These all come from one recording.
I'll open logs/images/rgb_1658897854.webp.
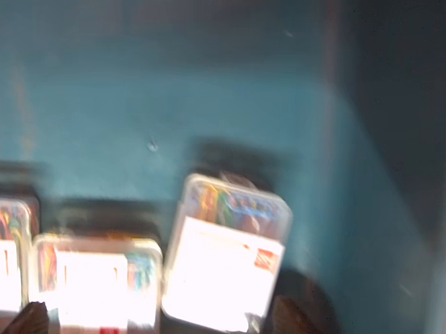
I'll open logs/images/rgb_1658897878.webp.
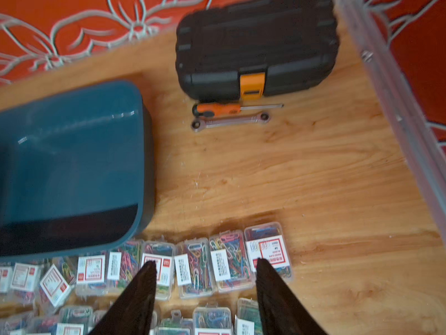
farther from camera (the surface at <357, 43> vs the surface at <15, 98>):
The surface at <15, 98>.
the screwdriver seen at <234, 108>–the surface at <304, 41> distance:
0.130 meters.
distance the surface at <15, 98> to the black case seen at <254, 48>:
0.575 meters.
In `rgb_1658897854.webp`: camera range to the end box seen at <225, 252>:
0.173 meters.
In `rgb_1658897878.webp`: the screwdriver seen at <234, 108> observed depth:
0.324 meters.
